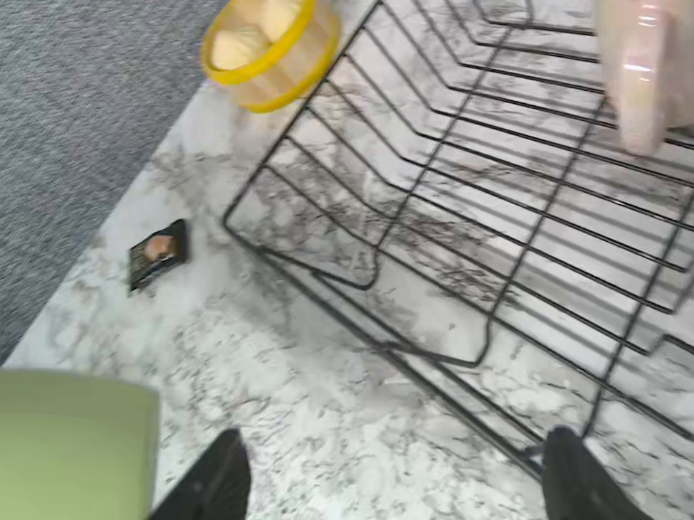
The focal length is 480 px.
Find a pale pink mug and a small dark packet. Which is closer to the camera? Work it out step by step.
Pale pink mug: at (681, 11), depth ≈ 24.2 cm
Small dark packet: at (159, 254), depth ≈ 52.9 cm
Compare the depths: 24.2 < 52.9
Answer: pale pink mug
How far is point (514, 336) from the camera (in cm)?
33.2
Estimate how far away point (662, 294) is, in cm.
30.0
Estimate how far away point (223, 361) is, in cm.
44.2
